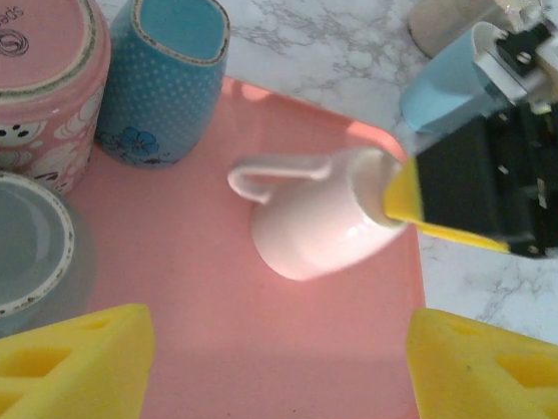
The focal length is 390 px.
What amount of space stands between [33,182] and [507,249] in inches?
10.39

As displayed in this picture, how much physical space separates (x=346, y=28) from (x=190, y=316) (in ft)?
1.154

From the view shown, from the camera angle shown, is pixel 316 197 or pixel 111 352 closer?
pixel 111 352

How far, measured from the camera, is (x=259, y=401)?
0.263 m

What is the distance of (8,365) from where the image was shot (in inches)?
2.66

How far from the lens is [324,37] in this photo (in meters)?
0.413

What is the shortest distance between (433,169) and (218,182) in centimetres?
15.9

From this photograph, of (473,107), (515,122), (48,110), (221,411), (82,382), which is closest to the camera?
(82,382)

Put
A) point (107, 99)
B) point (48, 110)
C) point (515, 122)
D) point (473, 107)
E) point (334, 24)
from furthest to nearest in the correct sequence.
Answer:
point (334, 24) → point (473, 107) → point (107, 99) → point (515, 122) → point (48, 110)

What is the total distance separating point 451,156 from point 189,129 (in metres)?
0.149

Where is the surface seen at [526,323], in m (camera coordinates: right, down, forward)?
(0.274, 0.126, 0.432)

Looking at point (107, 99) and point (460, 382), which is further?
point (107, 99)

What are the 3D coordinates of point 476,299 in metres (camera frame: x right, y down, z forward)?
(0.204, 0.093, 0.404)

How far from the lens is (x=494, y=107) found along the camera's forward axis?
367 mm

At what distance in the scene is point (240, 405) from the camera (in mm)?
256

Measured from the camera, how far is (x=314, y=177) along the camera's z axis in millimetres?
238

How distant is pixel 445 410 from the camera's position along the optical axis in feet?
0.248

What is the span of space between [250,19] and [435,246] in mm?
288

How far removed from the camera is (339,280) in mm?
325

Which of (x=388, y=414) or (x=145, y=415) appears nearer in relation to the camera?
(x=145, y=415)

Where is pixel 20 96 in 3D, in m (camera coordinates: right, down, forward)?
(-0.092, -0.040, 0.138)

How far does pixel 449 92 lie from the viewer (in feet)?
1.238
